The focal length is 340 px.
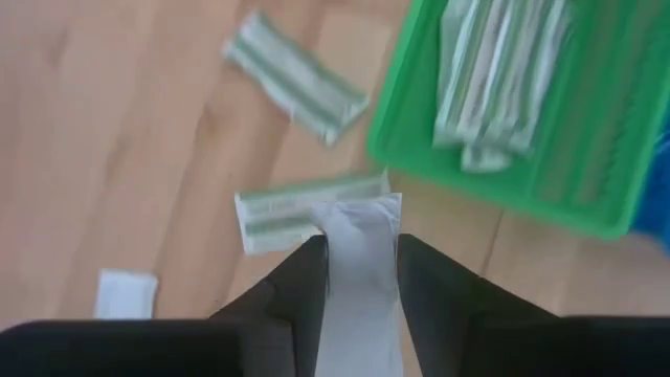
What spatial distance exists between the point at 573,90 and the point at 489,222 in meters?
0.087

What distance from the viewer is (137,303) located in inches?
7.74

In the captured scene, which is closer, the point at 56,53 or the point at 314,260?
the point at 314,260

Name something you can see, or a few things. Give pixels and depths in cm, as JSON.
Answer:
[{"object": "white-and-green packet", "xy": [304, 207], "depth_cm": 19.6}]

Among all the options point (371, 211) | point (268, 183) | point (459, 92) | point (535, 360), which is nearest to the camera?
point (535, 360)

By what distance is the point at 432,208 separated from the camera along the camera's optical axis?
19.6cm

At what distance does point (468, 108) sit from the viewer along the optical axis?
0.585 ft

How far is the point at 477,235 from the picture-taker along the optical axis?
0.196 m

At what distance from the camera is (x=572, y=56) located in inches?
7.64

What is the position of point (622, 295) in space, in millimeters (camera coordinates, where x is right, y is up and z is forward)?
(165, -60, 193)

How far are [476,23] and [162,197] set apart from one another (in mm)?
201

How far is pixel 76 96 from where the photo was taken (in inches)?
7.93

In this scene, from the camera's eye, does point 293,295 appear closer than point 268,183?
Yes

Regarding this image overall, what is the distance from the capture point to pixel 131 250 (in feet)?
0.651

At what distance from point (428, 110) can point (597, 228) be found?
0.326 feet

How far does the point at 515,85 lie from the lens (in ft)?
0.597

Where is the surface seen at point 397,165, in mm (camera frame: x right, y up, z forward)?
(27, 11, 147)

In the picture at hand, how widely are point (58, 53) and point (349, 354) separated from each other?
0.772 ft
